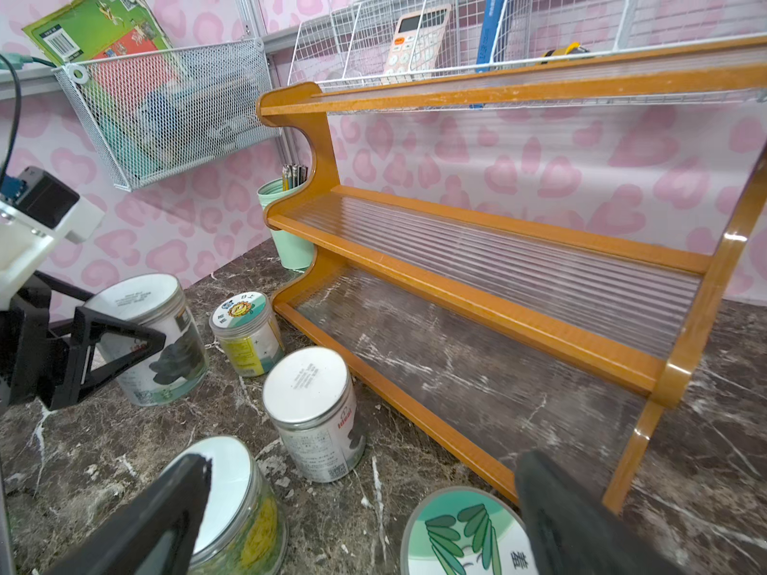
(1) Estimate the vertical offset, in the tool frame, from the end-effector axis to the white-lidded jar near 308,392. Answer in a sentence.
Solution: The up/down move of the end effector in its own frame that lines it up with the white-lidded jar near 308,392 is 12.7 cm down.
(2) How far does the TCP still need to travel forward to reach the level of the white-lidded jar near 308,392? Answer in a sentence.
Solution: The remaining forward travel before the fingers are even with the white-lidded jar near 308,392 is 16.6 cm.
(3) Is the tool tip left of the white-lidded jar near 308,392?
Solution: no
